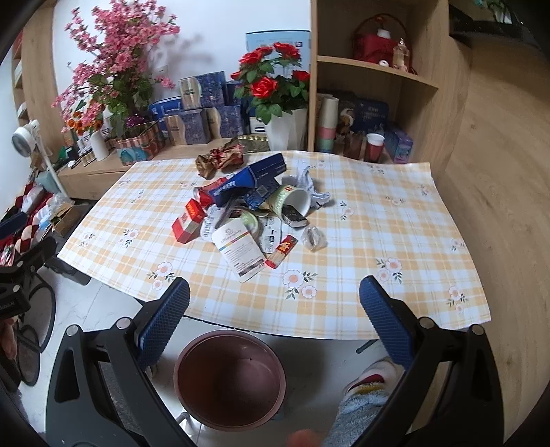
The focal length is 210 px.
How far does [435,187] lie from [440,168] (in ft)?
0.292

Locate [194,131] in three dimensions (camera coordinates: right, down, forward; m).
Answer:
(-0.381, -0.415, 0.879)

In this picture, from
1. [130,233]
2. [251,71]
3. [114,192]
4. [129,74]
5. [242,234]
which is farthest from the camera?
[129,74]

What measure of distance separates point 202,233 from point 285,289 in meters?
0.201

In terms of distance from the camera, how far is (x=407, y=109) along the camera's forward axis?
0.681 m

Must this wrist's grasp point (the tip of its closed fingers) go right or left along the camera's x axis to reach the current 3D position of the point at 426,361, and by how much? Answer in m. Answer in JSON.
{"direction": "right", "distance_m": 0.049}

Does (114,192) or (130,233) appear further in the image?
(114,192)

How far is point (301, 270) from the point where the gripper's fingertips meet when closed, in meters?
0.275

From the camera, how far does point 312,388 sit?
0.581m

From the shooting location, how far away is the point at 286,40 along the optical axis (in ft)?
2.093

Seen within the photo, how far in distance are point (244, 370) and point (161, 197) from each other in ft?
1.877

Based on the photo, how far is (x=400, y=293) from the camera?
13.35 inches

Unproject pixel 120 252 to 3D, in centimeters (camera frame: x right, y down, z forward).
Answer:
(-39.1, 8.0, 42.6)

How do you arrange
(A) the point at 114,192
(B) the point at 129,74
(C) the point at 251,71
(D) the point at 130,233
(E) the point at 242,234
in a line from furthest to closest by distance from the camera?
(B) the point at 129,74
(A) the point at 114,192
(C) the point at 251,71
(D) the point at 130,233
(E) the point at 242,234

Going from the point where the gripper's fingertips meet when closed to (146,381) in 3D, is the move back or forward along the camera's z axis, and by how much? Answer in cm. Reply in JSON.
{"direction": "back", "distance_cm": 8.8}

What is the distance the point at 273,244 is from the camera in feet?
1.421

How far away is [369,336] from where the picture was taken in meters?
0.288

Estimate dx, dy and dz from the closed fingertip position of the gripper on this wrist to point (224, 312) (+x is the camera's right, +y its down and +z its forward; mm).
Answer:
(-90, 122, 206)

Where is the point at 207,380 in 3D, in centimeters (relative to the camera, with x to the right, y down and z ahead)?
(-19.1, 45.2, 44.9)

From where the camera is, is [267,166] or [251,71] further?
[251,71]

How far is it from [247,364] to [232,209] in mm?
452

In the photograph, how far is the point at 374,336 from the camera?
28.8 centimetres

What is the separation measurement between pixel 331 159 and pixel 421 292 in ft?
1.662

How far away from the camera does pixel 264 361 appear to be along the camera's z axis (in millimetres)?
489

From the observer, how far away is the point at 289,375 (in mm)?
623

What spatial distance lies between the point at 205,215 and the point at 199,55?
0.917 m

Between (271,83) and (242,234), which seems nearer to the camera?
(242,234)
